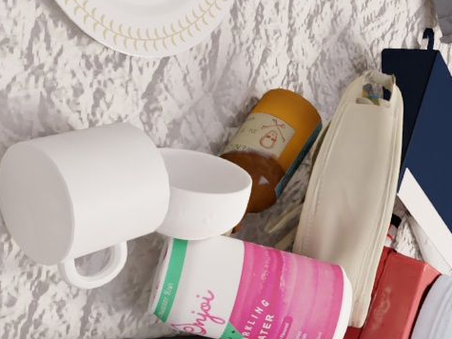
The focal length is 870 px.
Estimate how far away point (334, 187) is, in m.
0.804
